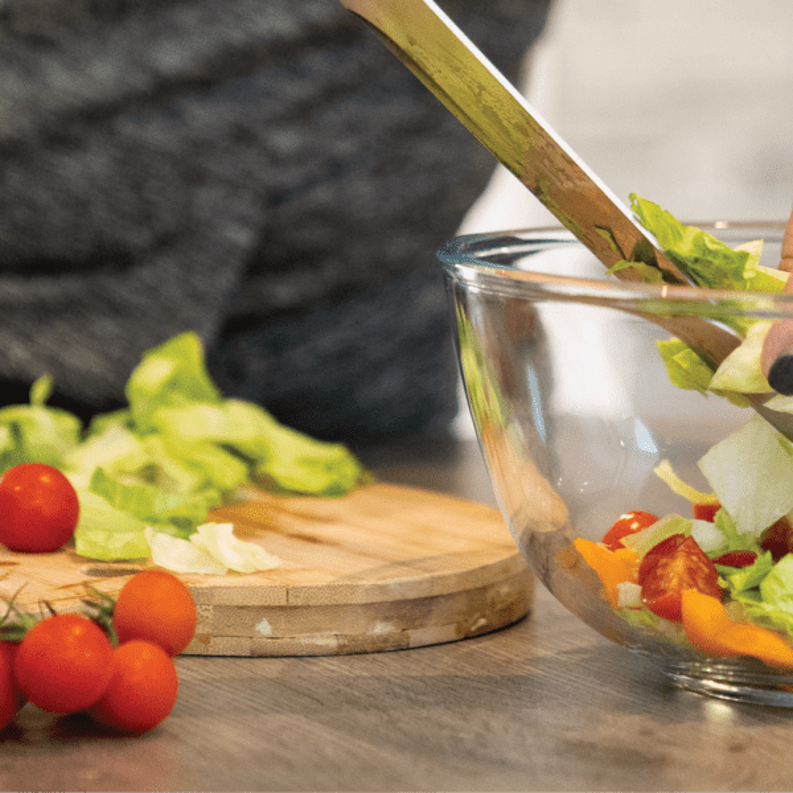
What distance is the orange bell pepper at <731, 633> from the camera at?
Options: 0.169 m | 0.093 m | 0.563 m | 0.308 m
0.563 m
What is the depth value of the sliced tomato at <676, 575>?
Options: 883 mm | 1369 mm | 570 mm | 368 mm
570 mm
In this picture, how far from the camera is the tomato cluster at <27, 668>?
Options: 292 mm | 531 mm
531 mm
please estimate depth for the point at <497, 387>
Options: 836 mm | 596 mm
596 mm
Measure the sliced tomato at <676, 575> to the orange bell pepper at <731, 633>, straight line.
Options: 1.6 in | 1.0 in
1.0 in
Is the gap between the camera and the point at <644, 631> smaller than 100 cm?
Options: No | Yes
Yes
